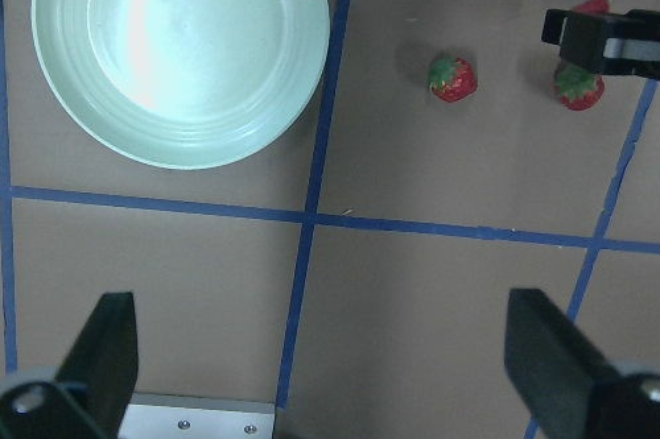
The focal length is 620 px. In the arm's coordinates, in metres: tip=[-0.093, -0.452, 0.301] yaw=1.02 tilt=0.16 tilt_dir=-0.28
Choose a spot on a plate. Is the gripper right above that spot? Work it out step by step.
Plate: pixel (181, 9)
Going straight down, the gripper lands at: (282, 63)
Error right in the picture: about -0.068 m
Error up in the picture: about 0.038 m
Picture right, in the arm's axes = (cos(yaw), sin(yaw)) = (cos(1.02), sin(1.02)) = (0.523, 0.852)
Picture up, in the arm's axes = (-sin(yaw), cos(yaw)) = (-0.852, 0.523)
Move = error right * picture right + error up * picture up = -0.068 * (0.523, 0.852) + 0.038 * (-0.852, 0.523) = (-0.068, -0.038) m
Goal = tip + move = (-0.093, -0.452) + (-0.068, -0.038) = (-0.161, -0.490) m
Length of the move = sqrt((-0.068)^2 + (-0.038)^2) = 0.078 m
Lined up (within 0.02 m)? 0.078 >= 0.02, so no
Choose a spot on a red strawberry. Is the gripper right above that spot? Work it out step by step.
Red strawberry: pixel (452, 74)
Going straight down, the gripper lands at: (282, 63)
Error right in the picture: about 0.117 m
Error up in the picture: about -0.008 m
Picture right, in the arm's axes = (cos(yaw), sin(yaw)) = (cos(1.02), sin(1.02)) = (0.523, 0.852)
Picture up, in the arm's axes = (-sin(yaw), cos(yaw)) = (-0.852, 0.523)
Move = error right * picture right + error up * picture up = 0.117 * (0.523, 0.852) + (-0.008) * (-0.852, 0.523) = (0.068, 0.096) m
Goal = tip + move = (-0.093, -0.452) + (0.068, 0.096) = (-0.025, -0.356) m
Length of the move = sqrt(0.068^2 + 0.096^2) = 0.118 m
Lined up (within 0.02 m)? 0.118 >= 0.02, so no
